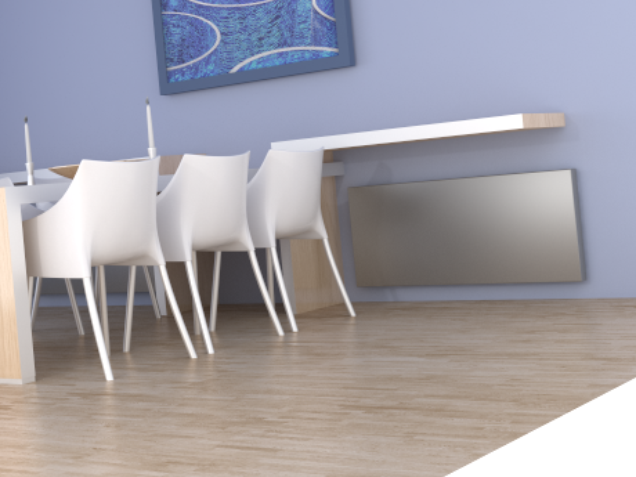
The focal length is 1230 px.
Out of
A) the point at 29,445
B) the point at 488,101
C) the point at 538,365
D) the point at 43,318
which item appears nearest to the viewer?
the point at 29,445

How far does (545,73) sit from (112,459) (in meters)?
3.34

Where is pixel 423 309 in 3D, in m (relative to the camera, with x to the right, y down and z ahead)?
(0.48, 0.32, 5.78)

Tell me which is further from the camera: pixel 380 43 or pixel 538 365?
pixel 380 43

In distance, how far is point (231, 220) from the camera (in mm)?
5085

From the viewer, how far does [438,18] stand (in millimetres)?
5953

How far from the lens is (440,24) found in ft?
19.5

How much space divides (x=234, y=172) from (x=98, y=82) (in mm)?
2434

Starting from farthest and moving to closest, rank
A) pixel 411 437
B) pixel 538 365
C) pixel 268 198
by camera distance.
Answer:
pixel 268 198 → pixel 538 365 → pixel 411 437

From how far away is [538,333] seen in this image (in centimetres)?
468

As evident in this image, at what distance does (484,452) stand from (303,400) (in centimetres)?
92

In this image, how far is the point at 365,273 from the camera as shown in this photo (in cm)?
621

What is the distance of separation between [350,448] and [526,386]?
32.7 inches

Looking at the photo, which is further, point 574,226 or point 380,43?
point 380,43

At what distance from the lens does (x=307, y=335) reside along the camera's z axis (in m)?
5.16

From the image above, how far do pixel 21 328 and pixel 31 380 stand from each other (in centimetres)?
20

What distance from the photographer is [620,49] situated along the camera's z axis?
5503 millimetres

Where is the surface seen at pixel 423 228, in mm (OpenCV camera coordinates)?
(505, -49, 6014)

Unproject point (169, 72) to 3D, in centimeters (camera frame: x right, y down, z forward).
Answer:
(-83, -93, 679)

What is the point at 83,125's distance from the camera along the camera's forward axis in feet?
23.9

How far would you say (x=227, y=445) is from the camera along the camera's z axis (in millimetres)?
3103

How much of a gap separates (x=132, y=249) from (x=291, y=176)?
106 centimetres

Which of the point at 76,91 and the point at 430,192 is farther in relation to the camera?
the point at 76,91
